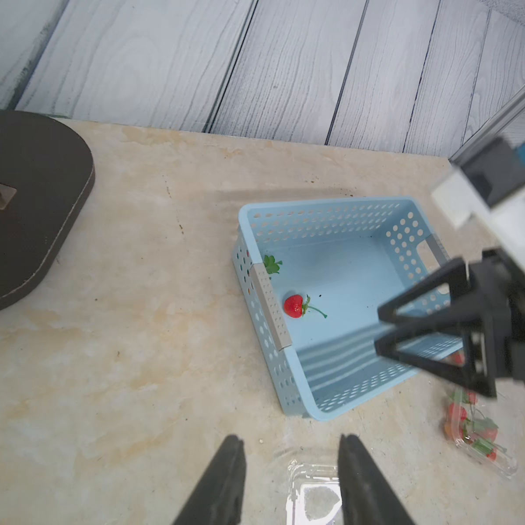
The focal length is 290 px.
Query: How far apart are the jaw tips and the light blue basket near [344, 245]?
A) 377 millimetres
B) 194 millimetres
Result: A) 377 millimetres
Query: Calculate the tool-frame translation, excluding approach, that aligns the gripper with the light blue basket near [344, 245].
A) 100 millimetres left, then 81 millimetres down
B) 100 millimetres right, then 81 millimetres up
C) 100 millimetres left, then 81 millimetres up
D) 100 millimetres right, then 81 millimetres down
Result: D) 100 millimetres right, then 81 millimetres down
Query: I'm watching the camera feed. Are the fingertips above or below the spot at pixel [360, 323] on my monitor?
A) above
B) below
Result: B) below
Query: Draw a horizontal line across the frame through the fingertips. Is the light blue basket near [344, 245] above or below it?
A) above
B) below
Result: A) above
